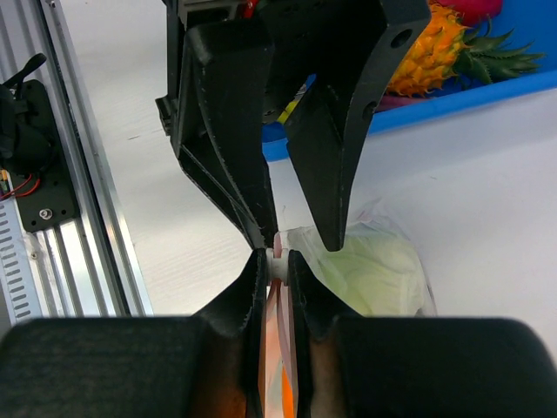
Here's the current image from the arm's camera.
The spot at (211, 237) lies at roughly 43.3cm from the camera.
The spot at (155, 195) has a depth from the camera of 44.1cm.
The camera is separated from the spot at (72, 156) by 44.5cm.
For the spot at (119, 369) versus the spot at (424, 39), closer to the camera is the spot at (119, 369).
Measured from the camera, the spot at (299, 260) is 12.8cm away.
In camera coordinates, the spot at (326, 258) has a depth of 27.4cm.
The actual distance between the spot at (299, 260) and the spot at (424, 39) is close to 33.8cm.
